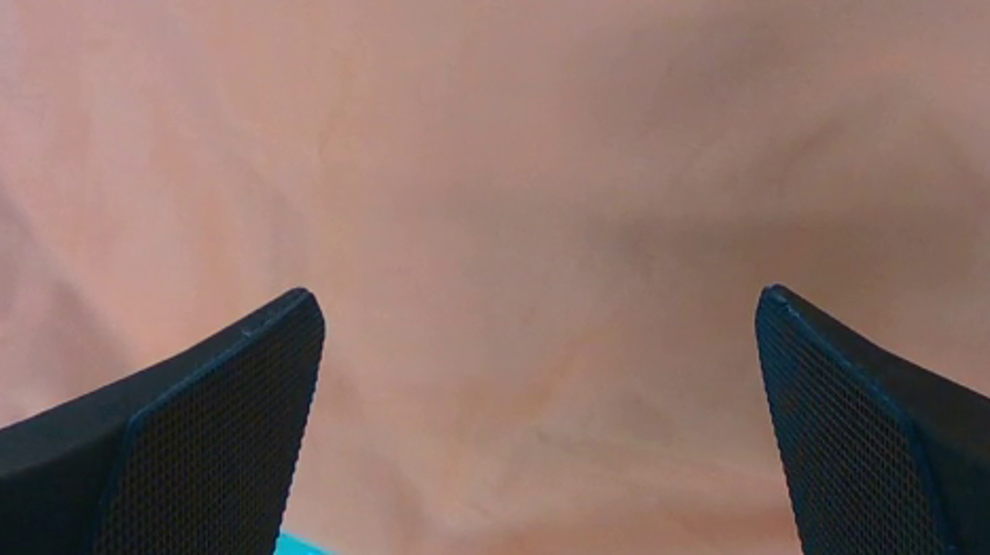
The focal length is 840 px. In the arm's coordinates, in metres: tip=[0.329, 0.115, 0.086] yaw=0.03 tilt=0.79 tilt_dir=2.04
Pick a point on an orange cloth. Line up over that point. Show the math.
Orange cloth: at (562, 1)
Where the gripper would land: (654, 227)
Offset right in the picture ≈ -0.024 m
Offset up in the picture ≈ 0.057 m
Picture right, in the arm's axes = (cos(yaw), sin(yaw)) = (cos(0.03), sin(0.03)) = (1.000, 0.030)
Picture up, in the arm's axes = (-sin(yaw), cos(yaw)) = (-0.030, 1.000)
Move = offset right × picture right + offset up × picture up = -0.024 × (1.000, 0.030) + 0.057 × (-0.030, 1.000) = (-0.026, 0.056) m
Goal = tip + move = (0.329, 0.115) + (-0.026, 0.056) = (0.303, 0.171) m
Distance to move = √((-0.026)² + 0.056²) = 0.062 m
Lined up before moving (within 0.02 m)? 0.062 ≥ 0.02, so no
